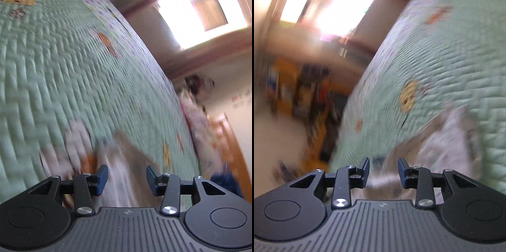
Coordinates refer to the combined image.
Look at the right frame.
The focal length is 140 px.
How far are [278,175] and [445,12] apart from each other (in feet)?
7.511

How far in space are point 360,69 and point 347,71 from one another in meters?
0.210

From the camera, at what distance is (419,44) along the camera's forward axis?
1.202 ft

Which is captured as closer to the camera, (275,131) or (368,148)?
(368,148)

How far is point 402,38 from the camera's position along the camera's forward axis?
571 mm

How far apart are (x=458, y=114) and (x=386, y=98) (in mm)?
307

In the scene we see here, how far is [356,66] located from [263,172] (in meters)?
2.085

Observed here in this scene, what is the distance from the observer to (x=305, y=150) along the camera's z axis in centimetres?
207.3

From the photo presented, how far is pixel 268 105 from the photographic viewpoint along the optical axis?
2.181 metres

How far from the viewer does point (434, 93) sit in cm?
23.2

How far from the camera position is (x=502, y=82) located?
112 millimetres

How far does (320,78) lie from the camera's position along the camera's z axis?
1932 millimetres

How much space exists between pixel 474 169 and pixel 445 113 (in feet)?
0.297

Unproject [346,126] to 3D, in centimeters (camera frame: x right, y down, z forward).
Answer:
(-22.8, 0.6, 97.2)

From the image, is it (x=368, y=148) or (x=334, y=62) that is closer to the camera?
(x=368, y=148)

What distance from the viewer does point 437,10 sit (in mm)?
332

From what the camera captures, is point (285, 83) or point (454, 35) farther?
point (285, 83)

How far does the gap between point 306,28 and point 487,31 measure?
92.95 inches

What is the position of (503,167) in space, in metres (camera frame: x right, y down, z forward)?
(0.108, 0.037, 0.089)

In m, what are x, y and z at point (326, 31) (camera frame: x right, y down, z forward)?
(-0.803, -1.402, 1.721)

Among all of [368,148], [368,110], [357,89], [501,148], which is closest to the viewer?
[501,148]

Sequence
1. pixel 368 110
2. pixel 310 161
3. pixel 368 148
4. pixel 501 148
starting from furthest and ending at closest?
pixel 310 161 > pixel 368 110 > pixel 368 148 > pixel 501 148

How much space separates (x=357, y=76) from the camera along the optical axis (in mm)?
2101
